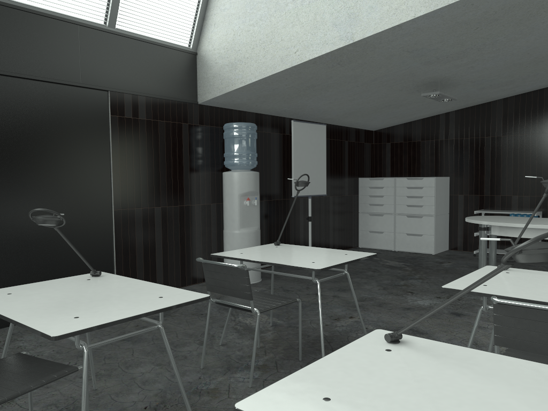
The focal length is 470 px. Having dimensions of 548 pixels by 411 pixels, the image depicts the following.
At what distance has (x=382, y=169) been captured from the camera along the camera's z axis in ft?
27.0

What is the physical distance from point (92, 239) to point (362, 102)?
3.70 meters

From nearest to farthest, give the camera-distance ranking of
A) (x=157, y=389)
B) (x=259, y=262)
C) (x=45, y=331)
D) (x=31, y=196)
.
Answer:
(x=45, y=331) < (x=157, y=389) < (x=259, y=262) < (x=31, y=196)

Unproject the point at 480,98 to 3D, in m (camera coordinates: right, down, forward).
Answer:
(2.96, -1.53, 6.79)

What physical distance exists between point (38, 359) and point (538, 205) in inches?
98.0

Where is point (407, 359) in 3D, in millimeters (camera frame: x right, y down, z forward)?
(374, 433, 1331)

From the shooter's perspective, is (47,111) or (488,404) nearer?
(488,404)

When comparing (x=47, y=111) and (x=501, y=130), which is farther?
(x=501, y=130)

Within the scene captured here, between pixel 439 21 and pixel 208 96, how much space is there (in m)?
2.43

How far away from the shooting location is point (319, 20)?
13.7 feet

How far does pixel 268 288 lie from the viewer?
5.05 meters

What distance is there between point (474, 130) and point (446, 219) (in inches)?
55.5

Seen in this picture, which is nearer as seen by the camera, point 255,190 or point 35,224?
point 35,224

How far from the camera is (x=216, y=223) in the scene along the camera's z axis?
5452 millimetres

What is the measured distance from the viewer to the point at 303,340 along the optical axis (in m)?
3.43

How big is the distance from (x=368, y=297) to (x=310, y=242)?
1.71 meters

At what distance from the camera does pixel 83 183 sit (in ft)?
13.8

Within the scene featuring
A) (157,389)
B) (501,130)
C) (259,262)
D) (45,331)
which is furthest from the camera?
(501,130)

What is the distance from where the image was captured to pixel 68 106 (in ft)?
13.4

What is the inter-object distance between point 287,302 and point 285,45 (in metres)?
2.58

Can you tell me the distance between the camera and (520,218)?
4.75 meters

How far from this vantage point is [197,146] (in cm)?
520

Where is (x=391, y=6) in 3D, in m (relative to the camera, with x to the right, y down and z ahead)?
(0.93, -1.57, 3.76)
